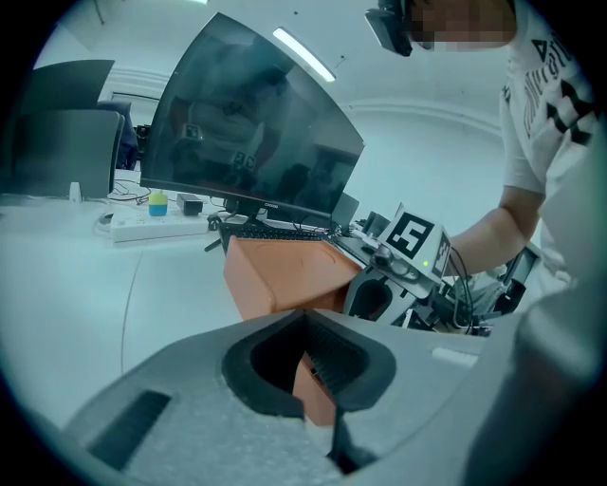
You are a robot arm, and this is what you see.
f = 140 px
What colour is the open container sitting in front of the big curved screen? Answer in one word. Orange
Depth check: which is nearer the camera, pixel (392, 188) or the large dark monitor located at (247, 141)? The large dark monitor located at (247, 141)
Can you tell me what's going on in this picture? A fisheye view over a gripper shows a white desk with screens and an orange bin, while a person in a white printed T-shirt holds a device with a black-and-white square marker on it.
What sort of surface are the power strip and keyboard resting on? A white desk
